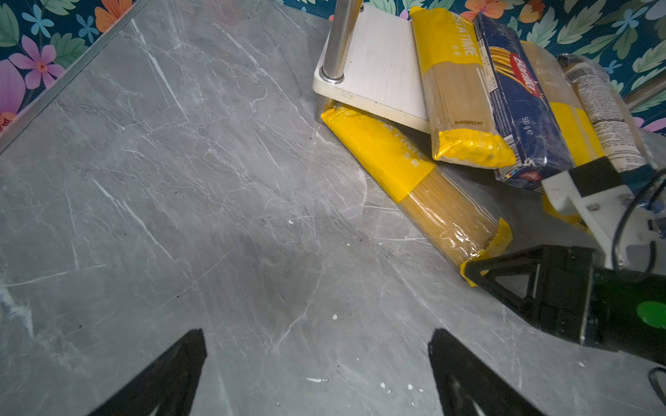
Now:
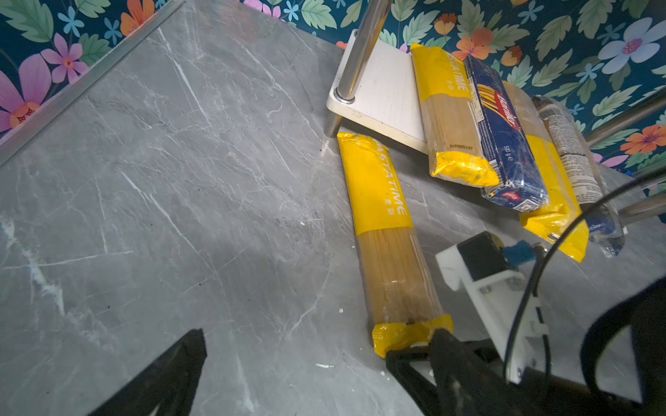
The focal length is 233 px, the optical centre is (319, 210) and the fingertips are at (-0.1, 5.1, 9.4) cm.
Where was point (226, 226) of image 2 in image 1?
[206, 230]
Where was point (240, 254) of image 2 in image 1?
[222, 261]
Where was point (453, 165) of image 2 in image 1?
[459, 145]
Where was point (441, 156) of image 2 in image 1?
[445, 135]
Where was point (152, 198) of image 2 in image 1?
[125, 205]
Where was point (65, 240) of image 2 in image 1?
[34, 257]
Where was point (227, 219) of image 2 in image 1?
[207, 223]
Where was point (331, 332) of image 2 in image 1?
[323, 342]
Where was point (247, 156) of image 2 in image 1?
[229, 151]
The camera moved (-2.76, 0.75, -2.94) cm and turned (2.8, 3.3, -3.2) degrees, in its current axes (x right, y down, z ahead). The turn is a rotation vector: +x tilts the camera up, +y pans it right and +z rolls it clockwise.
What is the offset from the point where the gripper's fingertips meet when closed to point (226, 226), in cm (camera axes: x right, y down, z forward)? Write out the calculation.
Match in image 1: (206, 230)
Lens distortion: small
Without the rotation = (206, 230) rotated by (-2.8, -3.3, 3.2) degrees = (187, 235)
Disparity in x = 187 - 226 = -39 px
Pixels from centre = 187 - 319 = -132 px
Depth = (focal length * move right - pixels from centre * move ahead) / disparity = (233 * (-2.76) - (-132) * (-2.94)) / (-39) = (-643.08 - 388.08) / (-39) = -1031.16 / (-39) = 26.4 cm
Right of the camera = (x - centre x) * depth / focal length = (226 - 319) * 26.4 / 233 = -10.5 cm
Down from the camera = (y - centre y) * depth / focal length = (226 - 210) * 26.4 / 233 = 1.8 cm
From the fingertips = (right, down, depth) - fingertips = (-10.5, 1.8, 26.4) - (-0.1, 5.1, 9.4) = (-10.4, -3.3, 17.0) cm
Between the fingers? no
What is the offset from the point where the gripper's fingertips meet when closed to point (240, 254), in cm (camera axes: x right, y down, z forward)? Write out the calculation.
Match in image 1: (222, 261)
Lens distortion: small
Without the rotation = (222, 261) rotated by (-2.8, -3.3, 3.2) degrees = (201, 268)
Disparity in x = 201 - 240 = -39 px
Pixels from centre = 201 - 319 = -118 px
Depth = (focal length * move right - pixels from centre * move ahead) / disparity = (233 * (-2.76) - (-118) * (-2.94)) / (-39) = (-643.08 - 346.92) / (-39) = -990 / (-39) = 25.4 cm
Right of the camera ~ -8.5 cm
Down from the camera ~ 4.5 cm
From the fingertips = (right, down, depth) - fingertips = (-8.5, 4.5, 25.4) - (-0.1, 5.1, 9.4) = (-8.4, -0.6, 16.0) cm
Between the fingers? no
